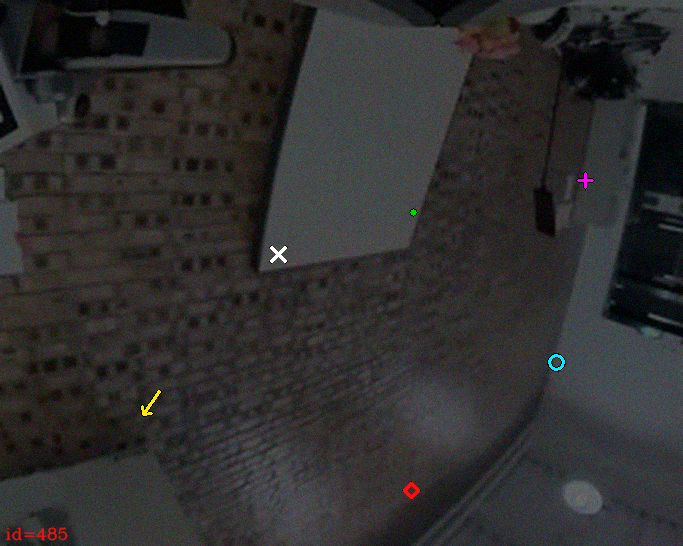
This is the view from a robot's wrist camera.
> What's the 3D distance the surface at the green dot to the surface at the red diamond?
2.77m
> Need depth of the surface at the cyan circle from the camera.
5.39m
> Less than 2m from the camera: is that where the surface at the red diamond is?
No
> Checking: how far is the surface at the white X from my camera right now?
1.57m
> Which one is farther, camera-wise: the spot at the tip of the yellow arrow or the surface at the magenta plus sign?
The surface at the magenta plus sign
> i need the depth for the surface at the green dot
1.94m
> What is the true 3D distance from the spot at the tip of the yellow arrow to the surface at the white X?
0.86m
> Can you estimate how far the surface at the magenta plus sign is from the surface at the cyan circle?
3.17m
